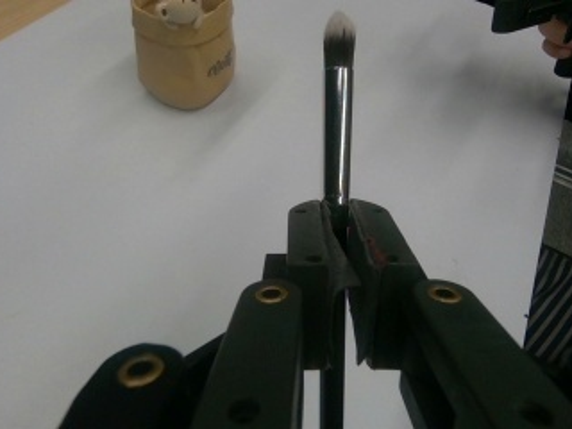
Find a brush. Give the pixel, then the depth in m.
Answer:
[338, 108], 0.087 m

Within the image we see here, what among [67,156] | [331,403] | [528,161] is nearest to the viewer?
[331,403]

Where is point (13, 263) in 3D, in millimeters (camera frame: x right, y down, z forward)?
(-172, 31, 249)

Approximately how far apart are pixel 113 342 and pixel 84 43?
29.0 centimetres

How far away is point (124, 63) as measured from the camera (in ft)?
1.186

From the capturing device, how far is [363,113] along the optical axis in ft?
1.161

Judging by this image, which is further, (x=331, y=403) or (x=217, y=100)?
(x=217, y=100)

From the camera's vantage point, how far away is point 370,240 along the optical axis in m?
0.085

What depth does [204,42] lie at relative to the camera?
11.49 inches

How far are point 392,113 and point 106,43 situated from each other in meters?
0.280

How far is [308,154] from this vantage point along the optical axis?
321 mm

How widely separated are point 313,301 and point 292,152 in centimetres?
25.3

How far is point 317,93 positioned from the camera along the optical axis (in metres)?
0.363

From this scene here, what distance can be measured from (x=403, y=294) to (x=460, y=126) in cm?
33.0

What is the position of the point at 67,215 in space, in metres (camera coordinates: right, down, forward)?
(-0.151, 0.001, 0.271)

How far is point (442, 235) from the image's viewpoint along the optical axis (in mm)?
290

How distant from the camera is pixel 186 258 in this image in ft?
0.858

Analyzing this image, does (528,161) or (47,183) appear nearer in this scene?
(47,183)
